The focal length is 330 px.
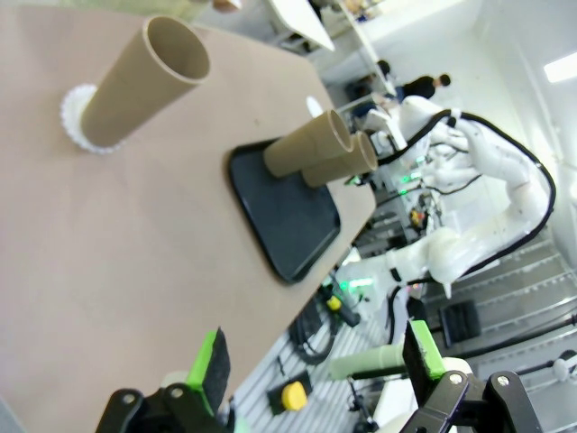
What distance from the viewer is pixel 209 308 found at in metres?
0.413

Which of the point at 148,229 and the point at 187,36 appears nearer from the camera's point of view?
the point at 187,36

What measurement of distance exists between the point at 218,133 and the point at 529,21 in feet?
14.148

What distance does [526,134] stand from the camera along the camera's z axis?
3.920 m

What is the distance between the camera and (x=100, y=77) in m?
0.365

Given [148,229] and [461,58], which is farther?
[461,58]

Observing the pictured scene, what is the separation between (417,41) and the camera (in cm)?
352.5

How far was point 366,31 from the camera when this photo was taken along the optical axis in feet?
9.990

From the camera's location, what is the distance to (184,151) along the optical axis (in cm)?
46.4

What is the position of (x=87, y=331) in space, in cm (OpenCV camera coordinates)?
(-19.8, 10.8, 26.8)

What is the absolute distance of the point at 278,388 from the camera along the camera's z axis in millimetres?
674

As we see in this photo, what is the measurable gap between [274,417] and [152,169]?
56.4cm

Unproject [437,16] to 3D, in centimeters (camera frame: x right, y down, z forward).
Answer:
(166.8, -228.0, 289.1)

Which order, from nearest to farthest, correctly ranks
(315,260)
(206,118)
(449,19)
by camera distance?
(206,118), (315,260), (449,19)

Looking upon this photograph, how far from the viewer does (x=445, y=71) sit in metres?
4.157

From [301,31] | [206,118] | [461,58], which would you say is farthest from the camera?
[461,58]

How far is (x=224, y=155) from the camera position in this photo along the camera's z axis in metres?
0.540

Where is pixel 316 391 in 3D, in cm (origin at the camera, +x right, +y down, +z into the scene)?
(7.5, 44.2, 77.2)

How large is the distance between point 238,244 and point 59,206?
27.5cm

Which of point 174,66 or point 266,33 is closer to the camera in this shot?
point 174,66

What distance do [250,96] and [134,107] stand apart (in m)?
0.421

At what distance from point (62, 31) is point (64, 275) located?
33.1cm

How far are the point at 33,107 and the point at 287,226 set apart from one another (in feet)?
1.562
